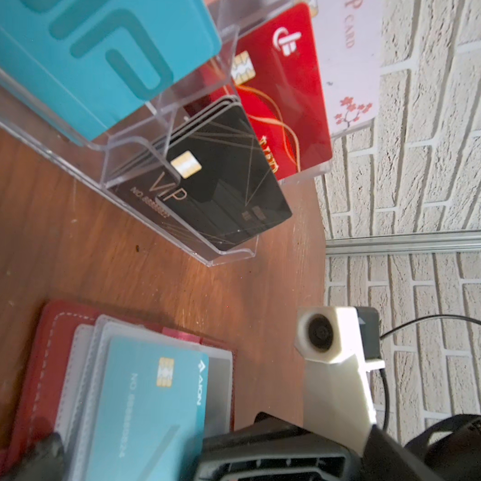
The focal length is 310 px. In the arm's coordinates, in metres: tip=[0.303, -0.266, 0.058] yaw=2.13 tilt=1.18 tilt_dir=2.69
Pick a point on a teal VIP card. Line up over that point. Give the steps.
Teal VIP card: at (146, 448)
Spot straight below the gripper: (119, 425)
Offset right in the picture ≈ 0.011 m
Offset up in the picture ≈ -0.012 m
Picture right, in the arm's axes = (cos(yaw), sin(yaw)) = (cos(2.13), sin(2.13)) = (-0.531, 0.848)
Picture up, in the arm's axes = (-sin(yaw), cos(yaw)) = (-0.848, -0.531)
Move = offset right × picture right + offset up × picture up = 0.011 × (-0.531, 0.848) + (-0.012) × (-0.848, -0.531) = (0.004, 0.016) m
New position = tip + move = (0.303, -0.266) + (0.004, 0.016) = (0.307, -0.250) m
Distance to move = √(0.004² + 0.016²) = 0.016 m
Lined up before moving (within 0.02 m)? 0.016 < 0.02, so yes
